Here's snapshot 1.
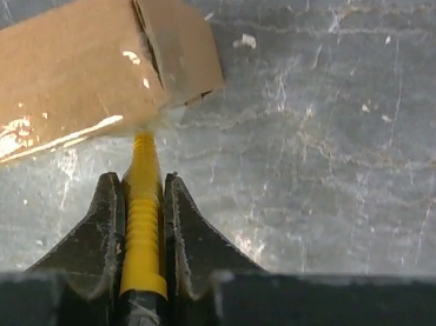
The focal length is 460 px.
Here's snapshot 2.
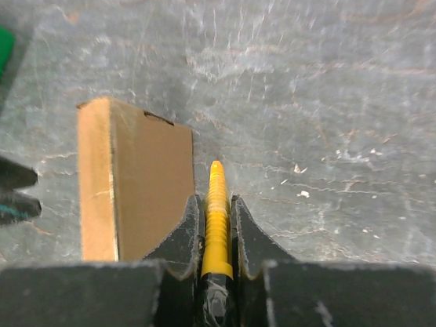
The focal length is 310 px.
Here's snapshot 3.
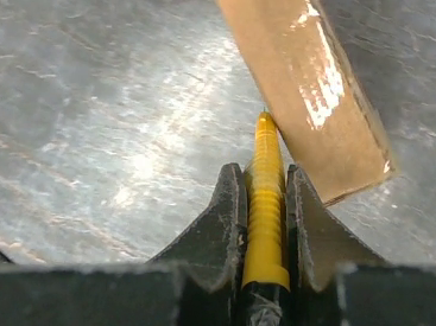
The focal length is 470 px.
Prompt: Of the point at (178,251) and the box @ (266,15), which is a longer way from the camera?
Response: the box @ (266,15)

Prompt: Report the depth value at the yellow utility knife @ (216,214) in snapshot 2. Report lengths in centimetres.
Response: 12.1cm

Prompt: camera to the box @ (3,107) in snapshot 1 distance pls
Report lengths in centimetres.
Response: 10.7cm

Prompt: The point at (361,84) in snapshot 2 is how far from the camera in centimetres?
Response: 29.2cm

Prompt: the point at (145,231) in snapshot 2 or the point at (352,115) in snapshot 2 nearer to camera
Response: the point at (145,231) in snapshot 2

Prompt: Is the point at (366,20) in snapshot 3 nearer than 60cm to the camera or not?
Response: yes

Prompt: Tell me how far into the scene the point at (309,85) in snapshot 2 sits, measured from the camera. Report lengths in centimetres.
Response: 30.5cm

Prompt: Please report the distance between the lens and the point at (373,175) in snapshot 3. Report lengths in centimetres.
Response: 15.7cm

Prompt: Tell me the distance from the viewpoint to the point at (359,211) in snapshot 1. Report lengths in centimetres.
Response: 24.4cm

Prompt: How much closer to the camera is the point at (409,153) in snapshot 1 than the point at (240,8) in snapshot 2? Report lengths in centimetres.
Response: 9.5cm

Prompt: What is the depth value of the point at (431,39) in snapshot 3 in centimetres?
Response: 26.5cm

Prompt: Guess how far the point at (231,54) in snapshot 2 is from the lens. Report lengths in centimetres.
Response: 32.8cm

